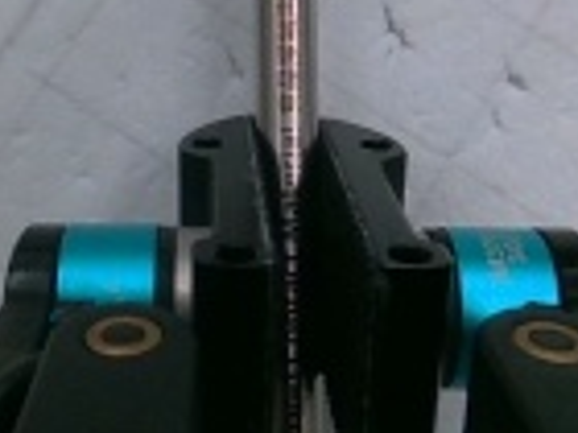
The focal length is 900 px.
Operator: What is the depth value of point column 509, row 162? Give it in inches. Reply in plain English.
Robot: I'd estimate 4.5 inches.
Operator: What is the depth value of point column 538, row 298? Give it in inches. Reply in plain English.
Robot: I'd estimate 3.1 inches.
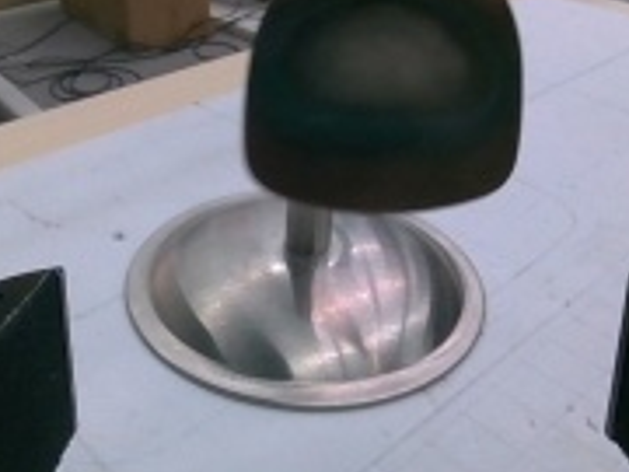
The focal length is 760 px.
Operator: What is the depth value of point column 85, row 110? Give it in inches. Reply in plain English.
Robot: I'd estimate 18.0 inches.
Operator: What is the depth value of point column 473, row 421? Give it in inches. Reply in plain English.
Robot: I'd estimate 10.3 inches.
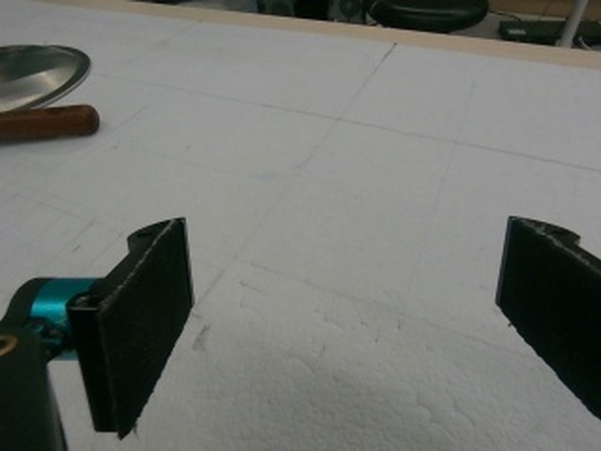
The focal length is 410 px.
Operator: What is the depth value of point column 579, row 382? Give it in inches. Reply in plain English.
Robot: I'd estimate 3.0 inches.
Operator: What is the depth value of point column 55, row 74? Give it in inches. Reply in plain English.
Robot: I'd estimate 12.6 inches.
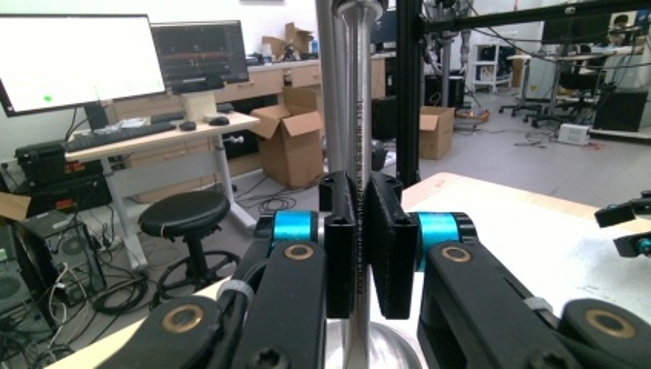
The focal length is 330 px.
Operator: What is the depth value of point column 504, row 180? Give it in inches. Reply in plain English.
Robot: I'd estimate 92.3 inches.
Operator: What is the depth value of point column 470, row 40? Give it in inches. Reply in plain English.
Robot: I'd estimate 173.1 inches.
